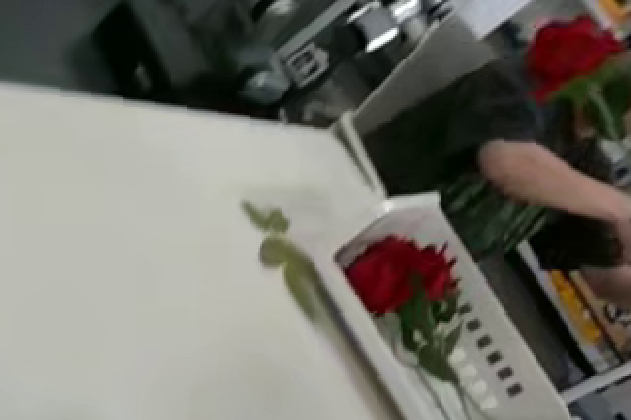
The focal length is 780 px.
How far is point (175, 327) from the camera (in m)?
0.64
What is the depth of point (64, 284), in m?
0.56
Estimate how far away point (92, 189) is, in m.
0.66
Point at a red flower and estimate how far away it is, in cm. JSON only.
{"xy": [387, 274], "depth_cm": 91.8}
